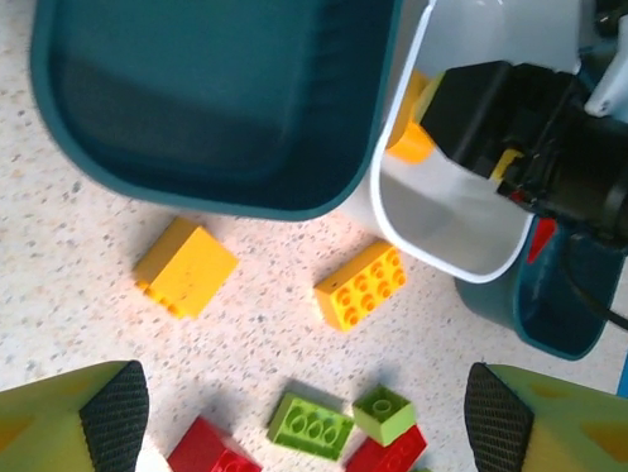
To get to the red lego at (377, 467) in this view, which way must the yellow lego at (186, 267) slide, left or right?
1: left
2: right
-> 2
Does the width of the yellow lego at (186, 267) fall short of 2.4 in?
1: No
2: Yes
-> 2
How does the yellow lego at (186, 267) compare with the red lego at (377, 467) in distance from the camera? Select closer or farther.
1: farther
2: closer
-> 2
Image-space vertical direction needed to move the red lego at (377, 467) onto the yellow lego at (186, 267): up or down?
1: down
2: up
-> 2
